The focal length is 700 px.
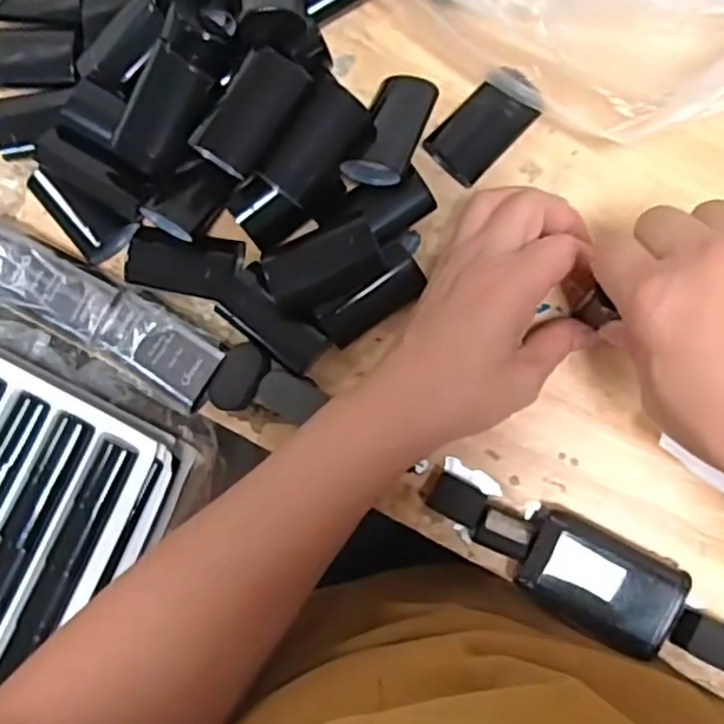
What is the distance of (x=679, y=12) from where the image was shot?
1.128 ft

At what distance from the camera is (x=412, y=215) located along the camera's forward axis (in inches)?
14.32

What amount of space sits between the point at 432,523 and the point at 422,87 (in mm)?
227

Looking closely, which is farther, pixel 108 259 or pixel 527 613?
pixel 108 259

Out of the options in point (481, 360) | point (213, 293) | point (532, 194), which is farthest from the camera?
point (213, 293)

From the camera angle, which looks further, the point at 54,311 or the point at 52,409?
the point at 52,409

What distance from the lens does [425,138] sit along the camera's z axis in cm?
36.7

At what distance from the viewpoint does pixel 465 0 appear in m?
0.345

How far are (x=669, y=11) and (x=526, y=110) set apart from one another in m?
0.079

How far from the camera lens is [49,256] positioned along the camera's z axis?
36.9 cm

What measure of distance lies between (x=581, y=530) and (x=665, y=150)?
203 mm

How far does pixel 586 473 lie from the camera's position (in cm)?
35.4

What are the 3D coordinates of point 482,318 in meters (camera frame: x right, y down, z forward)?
(0.052, -0.019, 0.300)

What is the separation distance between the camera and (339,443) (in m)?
0.309

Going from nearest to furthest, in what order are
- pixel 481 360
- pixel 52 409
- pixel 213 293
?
pixel 481 360 < pixel 213 293 < pixel 52 409

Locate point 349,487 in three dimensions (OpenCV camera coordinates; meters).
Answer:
(-0.006, 0.056, 0.308)

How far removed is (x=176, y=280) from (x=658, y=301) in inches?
9.62

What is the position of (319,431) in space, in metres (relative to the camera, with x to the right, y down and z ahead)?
(-0.019, 0.032, 0.314)

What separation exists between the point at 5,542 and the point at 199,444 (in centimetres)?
18.4

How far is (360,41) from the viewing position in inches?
15.21

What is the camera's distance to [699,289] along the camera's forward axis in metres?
0.243

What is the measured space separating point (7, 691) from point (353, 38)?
0.363 m

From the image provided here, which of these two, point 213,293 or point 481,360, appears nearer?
point 481,360
